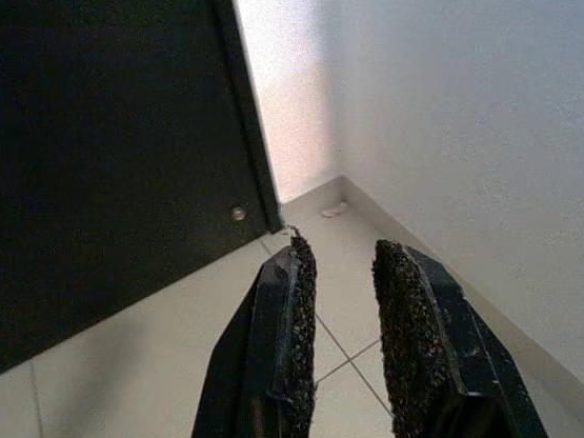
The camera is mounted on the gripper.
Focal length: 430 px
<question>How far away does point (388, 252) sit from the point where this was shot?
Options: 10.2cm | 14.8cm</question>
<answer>10.2cm</answer>
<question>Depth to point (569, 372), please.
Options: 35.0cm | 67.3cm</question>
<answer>67.3cm</answer>
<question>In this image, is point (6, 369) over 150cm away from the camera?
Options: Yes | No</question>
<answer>No</answer>
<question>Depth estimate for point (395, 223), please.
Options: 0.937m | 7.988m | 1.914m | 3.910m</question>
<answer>0.937m</answer>
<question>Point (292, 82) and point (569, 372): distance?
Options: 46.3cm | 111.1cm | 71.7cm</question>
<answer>71.7cm</answer>
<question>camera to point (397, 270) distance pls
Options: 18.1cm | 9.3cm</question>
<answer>9.3cm</answer>
